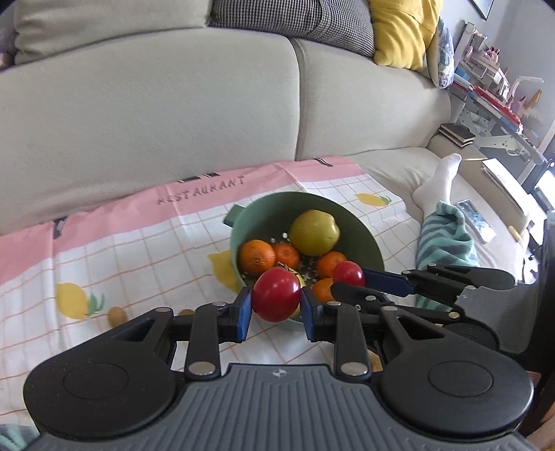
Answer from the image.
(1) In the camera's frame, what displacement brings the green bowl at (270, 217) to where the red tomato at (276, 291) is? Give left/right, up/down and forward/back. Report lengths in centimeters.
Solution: 1.0 right, 5.4 down and 22.5 back
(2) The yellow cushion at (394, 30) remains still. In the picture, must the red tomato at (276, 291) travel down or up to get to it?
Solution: up
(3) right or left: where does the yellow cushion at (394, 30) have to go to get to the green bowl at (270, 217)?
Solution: left
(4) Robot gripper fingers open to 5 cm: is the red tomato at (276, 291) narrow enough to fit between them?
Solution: yes
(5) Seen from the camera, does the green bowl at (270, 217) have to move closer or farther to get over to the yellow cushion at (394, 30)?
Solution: farther
